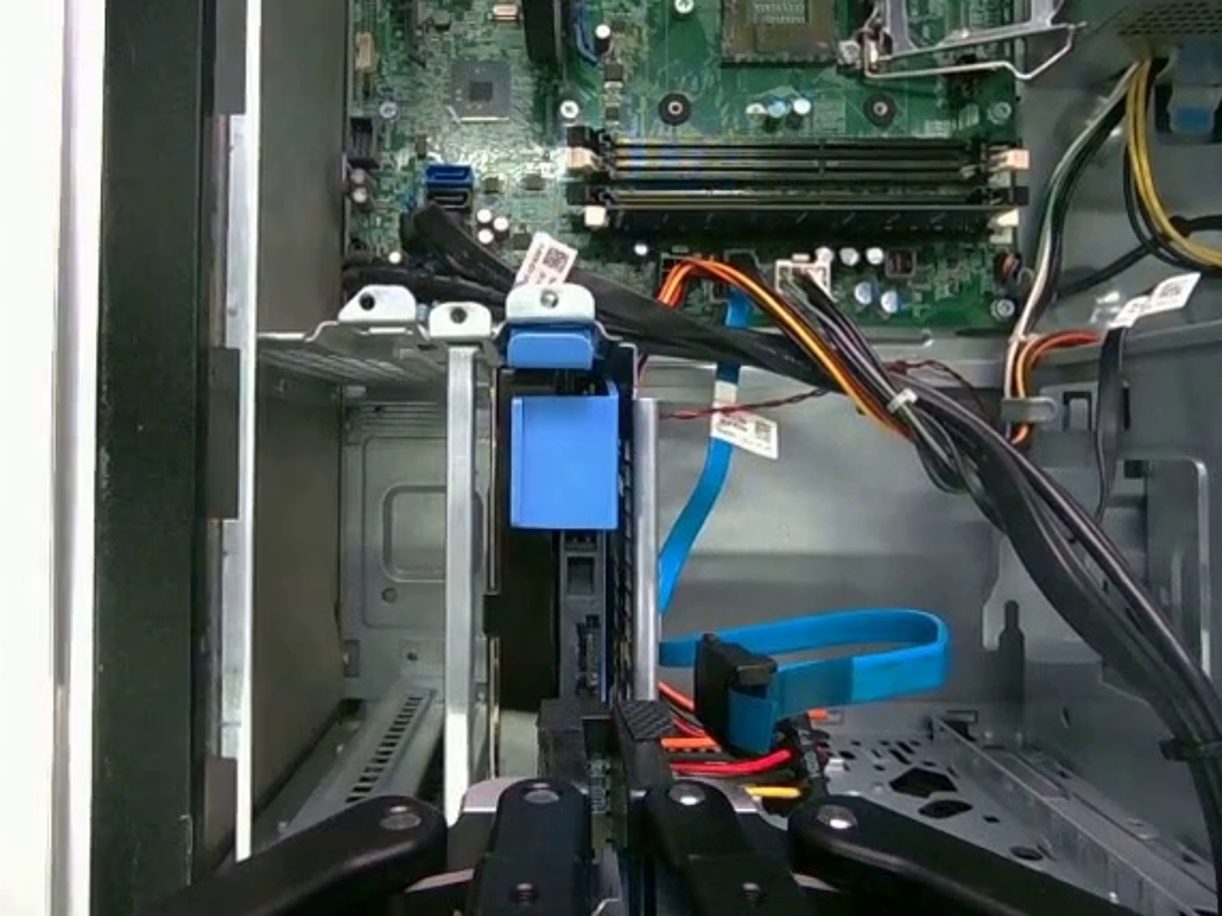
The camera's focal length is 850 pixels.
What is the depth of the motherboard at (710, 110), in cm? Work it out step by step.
True size ~ 24.5 cm
Edge pixels: (349, 110), (1015, 110)
Apparent size = 1015 - 349 = 666 px
Distance = focal length * true size / apparent size = 850 * 24.5 / 666 = 31.3 cm
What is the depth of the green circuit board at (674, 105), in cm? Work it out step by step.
True size ~ 24.4 cm
Edge pixels: (351, 102), (1014, 110)
Apparent size = sqrt((1014 - 351)**2 + (110 - 102)**2) = 663 px
Distance = focal length * true size / apparent size = 850 * 24.4 / 663 = 31.3 cm
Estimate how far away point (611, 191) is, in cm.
30.4
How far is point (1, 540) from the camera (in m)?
0.33
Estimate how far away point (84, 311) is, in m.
0.33
